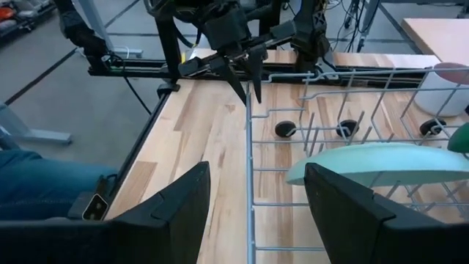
Question: how far in front of the tool tip is the pale mint plate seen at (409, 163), along the approach
A rough figure will do.
Answer: about 8cm

Question: Tell me if the pale mint plate is further right than the fingers. (Y/N)
Answer: Y

